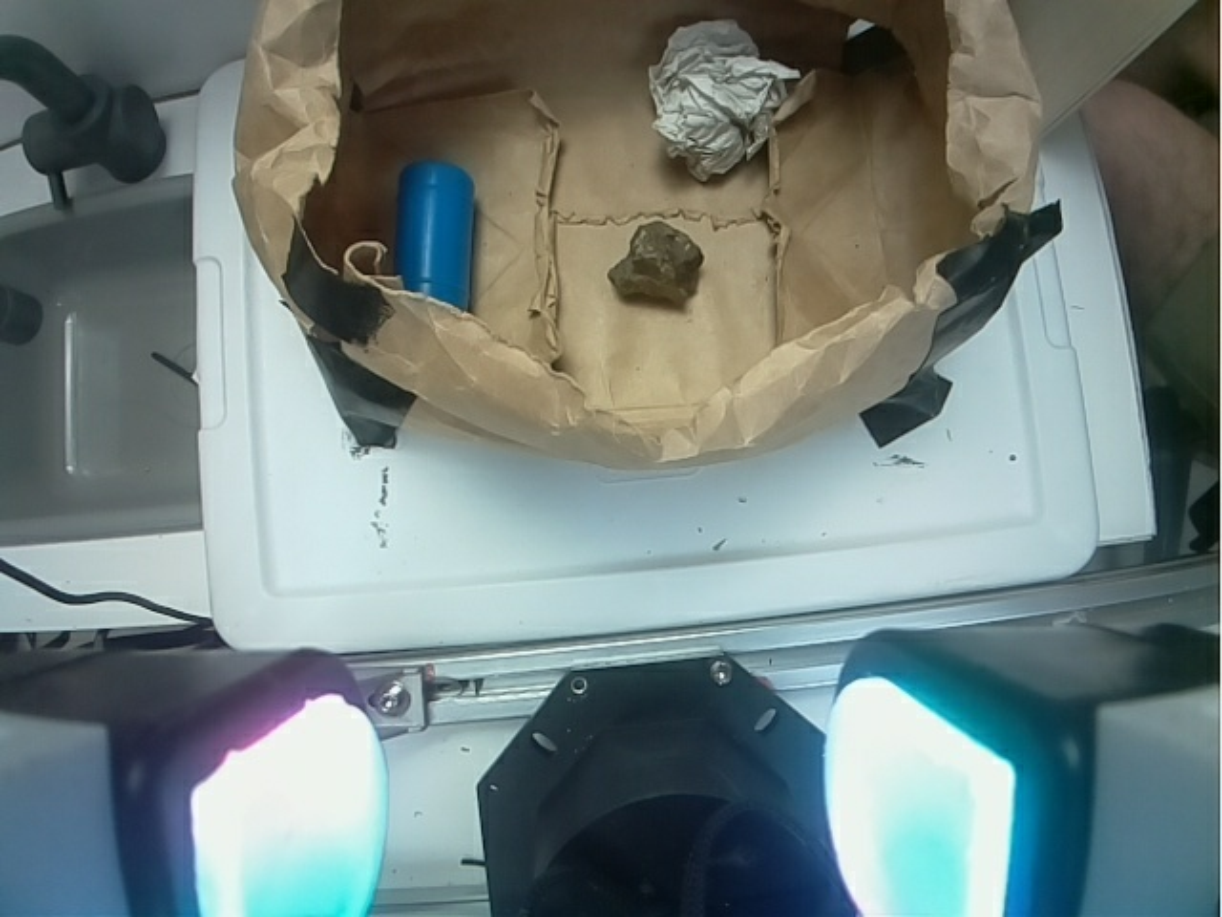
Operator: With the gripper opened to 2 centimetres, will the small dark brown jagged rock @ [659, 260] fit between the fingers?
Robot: No
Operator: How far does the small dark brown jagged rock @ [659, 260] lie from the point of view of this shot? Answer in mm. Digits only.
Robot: 268
